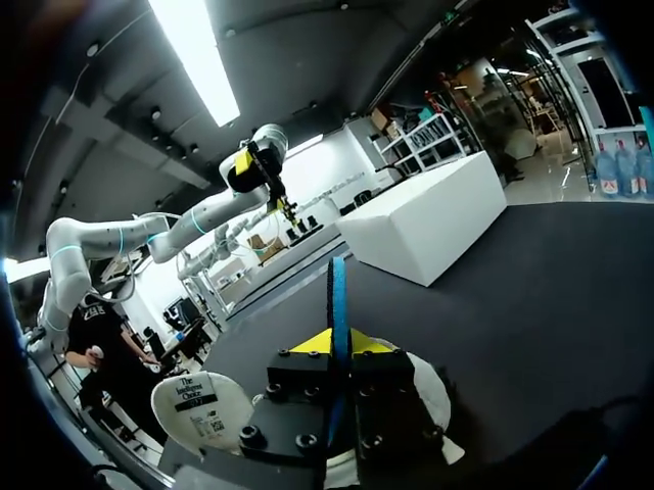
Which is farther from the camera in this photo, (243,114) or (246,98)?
(243,114)

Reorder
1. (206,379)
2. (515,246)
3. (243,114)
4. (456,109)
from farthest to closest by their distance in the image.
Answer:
(243,114), (456,109), (515,246), (206,379)

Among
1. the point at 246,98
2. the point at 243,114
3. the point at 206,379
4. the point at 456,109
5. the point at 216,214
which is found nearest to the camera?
the point at 206,379

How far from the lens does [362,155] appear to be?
15.563 feet

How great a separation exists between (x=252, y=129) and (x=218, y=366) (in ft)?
15.553

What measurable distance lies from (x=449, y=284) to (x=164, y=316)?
4.737m

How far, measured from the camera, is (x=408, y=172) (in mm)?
4583

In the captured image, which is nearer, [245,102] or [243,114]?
[245,102]

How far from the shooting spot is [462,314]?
0.236 meters

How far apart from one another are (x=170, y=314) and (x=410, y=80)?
6.272 meters

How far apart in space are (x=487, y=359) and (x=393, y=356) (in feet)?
0.511

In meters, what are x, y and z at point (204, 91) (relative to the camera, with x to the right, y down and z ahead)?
(-1.197, -1.394, 1.180)

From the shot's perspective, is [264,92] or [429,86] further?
[264,92]

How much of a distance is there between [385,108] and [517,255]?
482.8 centimetres

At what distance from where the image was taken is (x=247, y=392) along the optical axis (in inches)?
12.58

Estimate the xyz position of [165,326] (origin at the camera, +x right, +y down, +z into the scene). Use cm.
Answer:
(-433.3, 183.1, 366.9)

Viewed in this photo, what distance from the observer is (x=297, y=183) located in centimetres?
454.0

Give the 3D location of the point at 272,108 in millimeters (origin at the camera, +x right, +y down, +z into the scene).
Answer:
(-1427, -2907, 3506)

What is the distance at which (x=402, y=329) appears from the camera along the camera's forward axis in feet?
0.937

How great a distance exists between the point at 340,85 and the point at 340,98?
448mm

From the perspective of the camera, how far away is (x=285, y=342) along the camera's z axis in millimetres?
445

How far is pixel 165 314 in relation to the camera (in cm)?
304.5

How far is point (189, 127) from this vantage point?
2350mm
